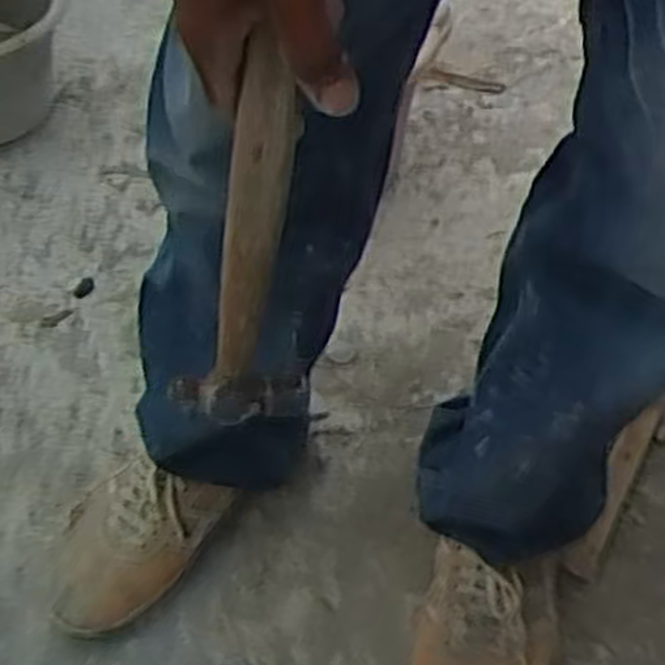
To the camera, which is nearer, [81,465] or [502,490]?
[502,490]

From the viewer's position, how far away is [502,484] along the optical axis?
2.046ft

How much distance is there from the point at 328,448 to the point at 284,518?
0.087 m

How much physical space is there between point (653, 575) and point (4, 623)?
1.719 feet

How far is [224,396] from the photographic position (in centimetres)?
55.0

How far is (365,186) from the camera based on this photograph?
25.21 inches

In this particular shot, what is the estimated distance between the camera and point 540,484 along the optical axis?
0.632m

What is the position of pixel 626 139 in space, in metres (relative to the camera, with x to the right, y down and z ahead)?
(0.139, -0.092, 0.462)

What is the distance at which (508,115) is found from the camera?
51.09 inches

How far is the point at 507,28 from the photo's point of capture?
56.94 inches

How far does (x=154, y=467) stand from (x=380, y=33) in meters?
0.394

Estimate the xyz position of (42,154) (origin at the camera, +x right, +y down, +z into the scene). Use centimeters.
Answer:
(-34.9, -21.4, 116.7)

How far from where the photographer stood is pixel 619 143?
0.467 m

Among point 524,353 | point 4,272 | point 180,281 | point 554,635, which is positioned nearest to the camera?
point 524,353

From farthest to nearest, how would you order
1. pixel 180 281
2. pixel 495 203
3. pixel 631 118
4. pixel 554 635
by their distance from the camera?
pixel 495 203 → pixel 554 635 → pixel 180 281 → pixel 631 118

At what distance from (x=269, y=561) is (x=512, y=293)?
0.329 metres

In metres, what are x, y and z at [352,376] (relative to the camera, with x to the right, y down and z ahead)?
(0.019, 0.044, 0.966)

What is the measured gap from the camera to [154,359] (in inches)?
28.75

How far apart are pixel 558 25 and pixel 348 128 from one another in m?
0.983

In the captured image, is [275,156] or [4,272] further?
[4,272]

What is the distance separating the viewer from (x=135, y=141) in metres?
1.262

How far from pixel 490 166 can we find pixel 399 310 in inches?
11.20

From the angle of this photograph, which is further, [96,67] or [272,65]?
[96,67]
